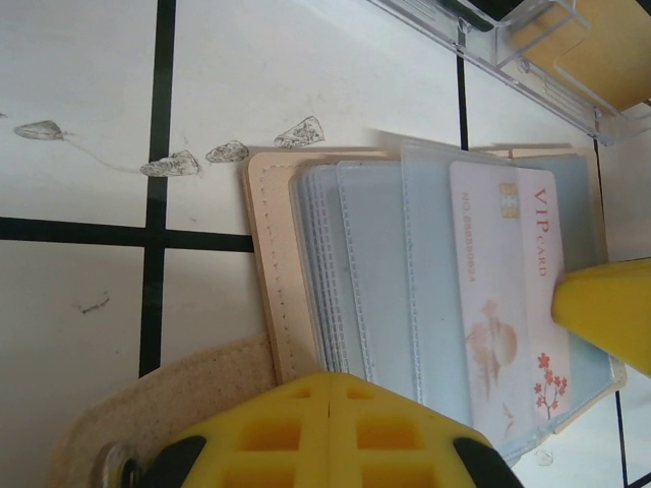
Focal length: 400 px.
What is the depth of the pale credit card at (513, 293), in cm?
12.9
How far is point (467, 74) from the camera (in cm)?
14.5
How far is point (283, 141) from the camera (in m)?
0.101
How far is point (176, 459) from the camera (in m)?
0.058
